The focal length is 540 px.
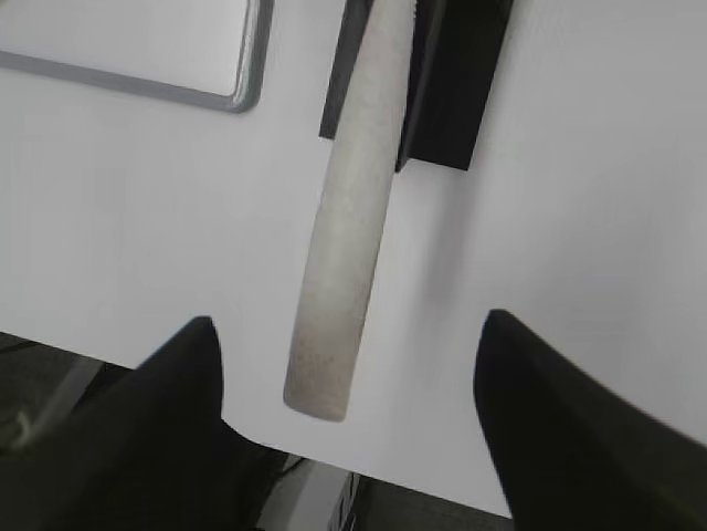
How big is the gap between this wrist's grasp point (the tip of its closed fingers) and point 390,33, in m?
0.08

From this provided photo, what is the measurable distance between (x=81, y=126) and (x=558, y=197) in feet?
0.84

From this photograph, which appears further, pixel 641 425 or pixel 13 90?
pixel 13 90

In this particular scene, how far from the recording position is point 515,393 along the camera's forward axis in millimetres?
97

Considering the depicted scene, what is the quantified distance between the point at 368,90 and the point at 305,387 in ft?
0.27

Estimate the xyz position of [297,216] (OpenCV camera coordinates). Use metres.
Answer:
(-0.031, -0.015, 0.292)

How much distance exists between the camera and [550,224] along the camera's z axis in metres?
0.27

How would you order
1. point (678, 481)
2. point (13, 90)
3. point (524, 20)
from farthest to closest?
point (13, 90), point (524, 20), point (678, 481)

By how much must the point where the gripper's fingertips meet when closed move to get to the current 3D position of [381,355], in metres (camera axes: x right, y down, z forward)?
(0.016, 0.036, 0.181)

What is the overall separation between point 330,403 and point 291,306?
0.15m

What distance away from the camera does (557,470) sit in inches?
3.19

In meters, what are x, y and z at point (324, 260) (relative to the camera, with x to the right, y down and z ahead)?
(-0.008, 0.004, 0.144)

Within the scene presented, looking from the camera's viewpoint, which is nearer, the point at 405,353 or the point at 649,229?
the point at 649,229

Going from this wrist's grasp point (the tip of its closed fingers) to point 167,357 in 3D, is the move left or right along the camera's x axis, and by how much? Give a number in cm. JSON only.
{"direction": "left", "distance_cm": 3.2}

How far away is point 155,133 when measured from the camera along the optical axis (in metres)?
0.29

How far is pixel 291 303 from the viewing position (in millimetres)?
302

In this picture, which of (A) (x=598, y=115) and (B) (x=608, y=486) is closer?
(B) (x=608, y=486)

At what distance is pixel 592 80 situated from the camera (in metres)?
0.26

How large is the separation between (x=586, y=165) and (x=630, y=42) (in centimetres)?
5.8

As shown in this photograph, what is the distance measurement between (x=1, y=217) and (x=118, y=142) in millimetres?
88

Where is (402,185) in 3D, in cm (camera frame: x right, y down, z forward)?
(2.4, -3.1, 28.1)

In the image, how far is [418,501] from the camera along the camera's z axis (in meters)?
1.03

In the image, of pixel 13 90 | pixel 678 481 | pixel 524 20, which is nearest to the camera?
pixel 678 481

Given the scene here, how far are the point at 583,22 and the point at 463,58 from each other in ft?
0.19

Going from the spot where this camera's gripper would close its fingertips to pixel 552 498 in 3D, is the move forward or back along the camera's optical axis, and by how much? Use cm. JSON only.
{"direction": "back", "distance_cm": 3.9}

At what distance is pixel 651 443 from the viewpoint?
72 millimetres

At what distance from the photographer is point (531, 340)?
103mm
